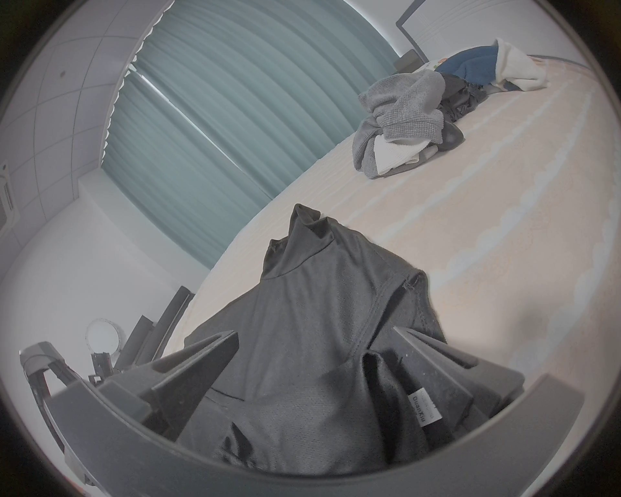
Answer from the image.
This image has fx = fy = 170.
As for the spot at pixel <243, 127> and the spot at pixel <326, 354>, the farther away is the spot at pixel <243, 127>.
Of the spot at pixel <222, 173> and the spot at pixel <445, 171>, the one nearer the lens is the spot at pixel <445, 171>.
The spot at pixel <420, 136> appears at a camera distance of 16.5 centimeters.
